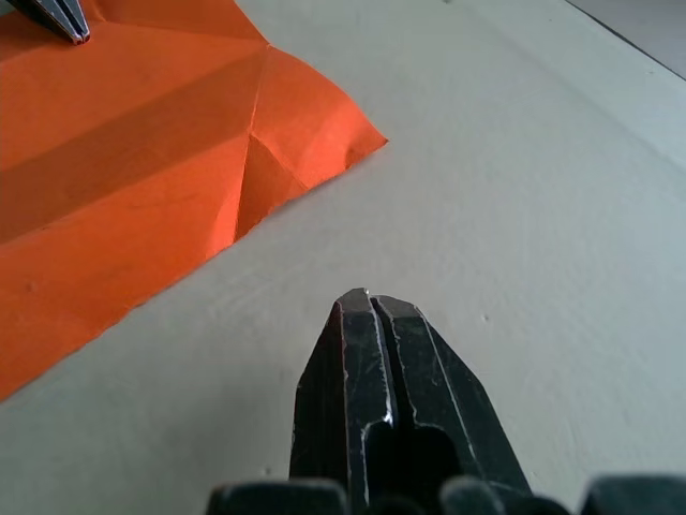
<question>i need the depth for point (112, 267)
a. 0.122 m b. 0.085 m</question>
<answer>a.</answer>
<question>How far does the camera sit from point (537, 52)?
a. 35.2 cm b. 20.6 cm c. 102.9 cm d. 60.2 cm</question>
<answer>b.</answer>
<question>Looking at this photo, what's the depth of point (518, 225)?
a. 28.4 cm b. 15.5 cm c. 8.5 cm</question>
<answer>b.</answer>
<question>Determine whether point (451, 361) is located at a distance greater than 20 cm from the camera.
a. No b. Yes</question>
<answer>a.</answer>
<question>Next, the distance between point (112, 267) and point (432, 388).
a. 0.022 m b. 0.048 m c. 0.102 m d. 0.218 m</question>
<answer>c.</answer>
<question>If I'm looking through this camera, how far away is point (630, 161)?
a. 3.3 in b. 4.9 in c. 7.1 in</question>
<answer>c.</answer>
